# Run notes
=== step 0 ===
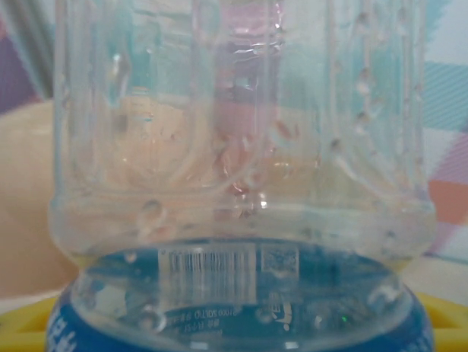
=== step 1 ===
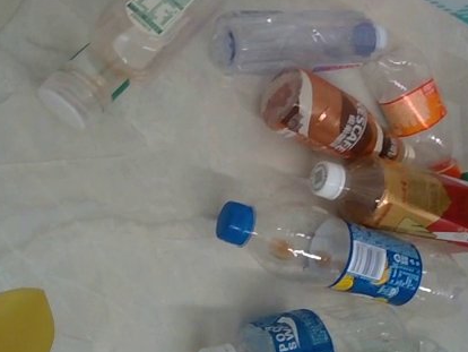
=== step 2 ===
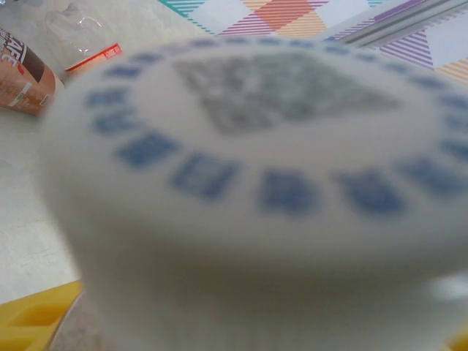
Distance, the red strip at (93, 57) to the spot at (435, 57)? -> around 66.2 centimeters
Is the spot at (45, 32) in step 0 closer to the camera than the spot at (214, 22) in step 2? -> yes
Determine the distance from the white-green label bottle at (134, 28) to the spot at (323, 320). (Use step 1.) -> around 25.0 centimeters
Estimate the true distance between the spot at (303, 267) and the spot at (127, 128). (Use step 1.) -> around 17.3 centimeters
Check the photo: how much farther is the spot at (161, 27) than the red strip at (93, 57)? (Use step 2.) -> around 15.8 centimeters
